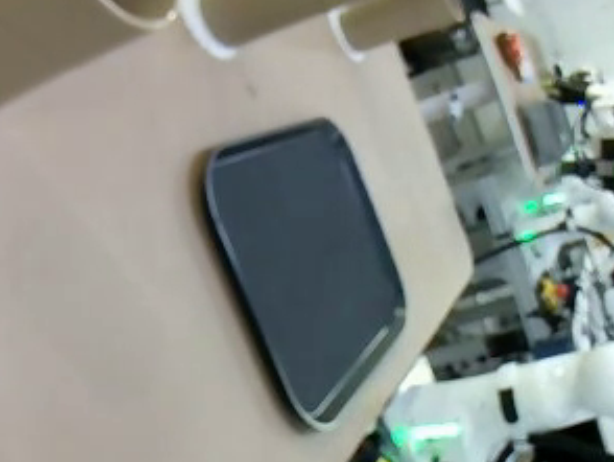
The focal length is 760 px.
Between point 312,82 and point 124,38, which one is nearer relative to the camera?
point 124,38

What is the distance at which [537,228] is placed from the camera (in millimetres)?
2793

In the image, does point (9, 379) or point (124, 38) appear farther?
point (9, 379)

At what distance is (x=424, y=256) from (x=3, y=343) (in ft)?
2.467

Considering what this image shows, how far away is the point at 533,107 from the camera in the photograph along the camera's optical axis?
2533 millimetres

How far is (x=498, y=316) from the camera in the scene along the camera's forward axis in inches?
122.03

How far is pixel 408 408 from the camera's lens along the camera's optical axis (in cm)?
118.9

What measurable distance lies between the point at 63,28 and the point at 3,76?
5.0cm

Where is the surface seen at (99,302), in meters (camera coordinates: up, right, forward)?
(-0.043, -0.133, 0.474)

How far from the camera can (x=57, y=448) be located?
403 millimetres

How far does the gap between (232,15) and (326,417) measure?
381mm

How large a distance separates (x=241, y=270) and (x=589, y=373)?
656 millimetres

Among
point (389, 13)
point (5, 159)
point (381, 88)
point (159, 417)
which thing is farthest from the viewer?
point (381, 88)

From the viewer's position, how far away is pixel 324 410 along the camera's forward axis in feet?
2.199

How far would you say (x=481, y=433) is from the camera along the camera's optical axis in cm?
112.5

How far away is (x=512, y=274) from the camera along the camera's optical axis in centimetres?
286.8

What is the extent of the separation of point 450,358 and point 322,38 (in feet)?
7.609

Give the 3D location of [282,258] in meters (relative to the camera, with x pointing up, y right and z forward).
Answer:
(-0.024, -0.022, 0.699)

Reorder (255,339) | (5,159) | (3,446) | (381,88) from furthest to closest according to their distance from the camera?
(381,88) → (255,339) → (5,159) → (3,446)

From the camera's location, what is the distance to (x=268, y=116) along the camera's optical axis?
0.771 meters

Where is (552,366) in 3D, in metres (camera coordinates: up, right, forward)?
(-0.203, 0.375, 1.110)

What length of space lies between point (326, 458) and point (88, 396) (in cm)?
28.1
